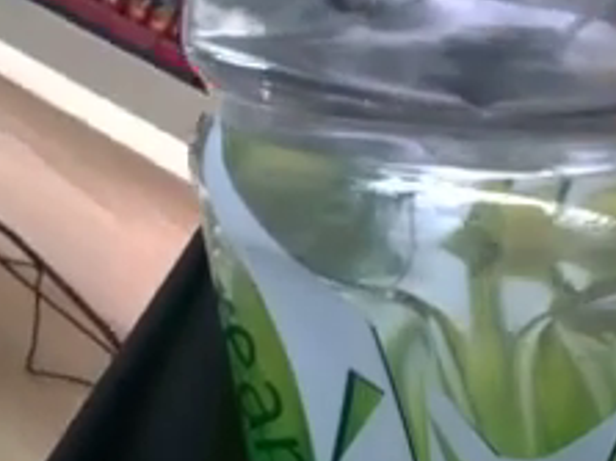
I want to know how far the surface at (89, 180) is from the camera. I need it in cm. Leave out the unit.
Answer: 64.8
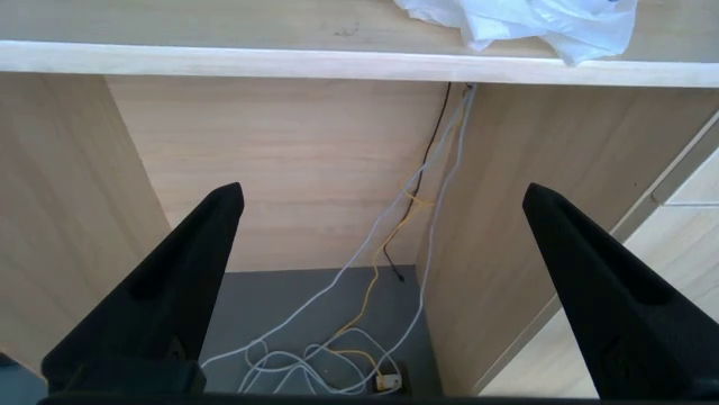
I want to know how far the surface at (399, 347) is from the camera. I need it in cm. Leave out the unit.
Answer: 107.3
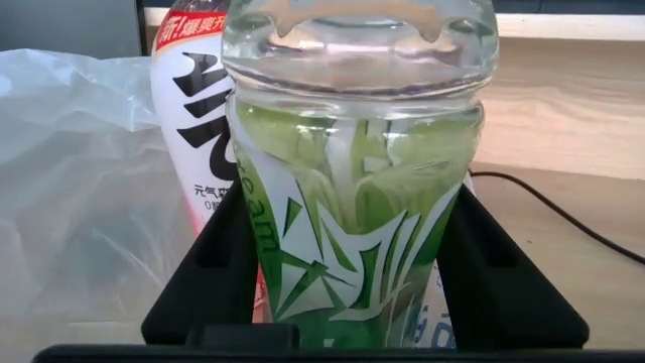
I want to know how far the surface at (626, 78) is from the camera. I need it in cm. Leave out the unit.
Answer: 34.9
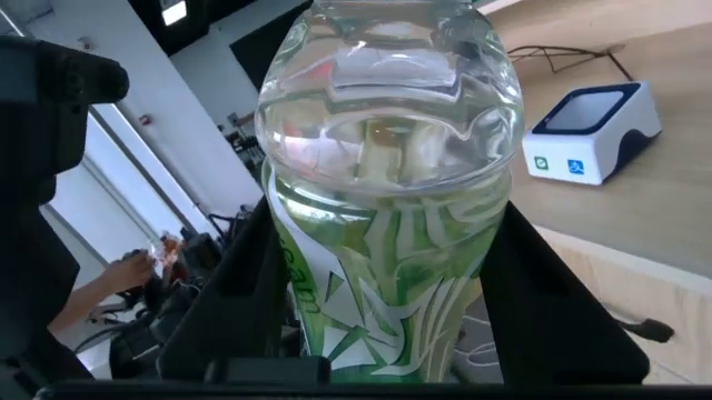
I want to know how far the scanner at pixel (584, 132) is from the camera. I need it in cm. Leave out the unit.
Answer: 38.0
